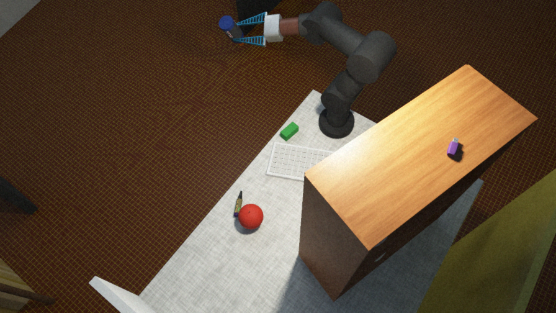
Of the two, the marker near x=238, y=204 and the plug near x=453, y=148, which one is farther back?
the marker
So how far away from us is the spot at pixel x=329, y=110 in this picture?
4.1 ft
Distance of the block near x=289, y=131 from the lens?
4.4 ft
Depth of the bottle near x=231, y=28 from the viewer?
4.2 ft
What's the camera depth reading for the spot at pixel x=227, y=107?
7.5 ft
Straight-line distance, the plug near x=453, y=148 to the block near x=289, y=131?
2.4 ft
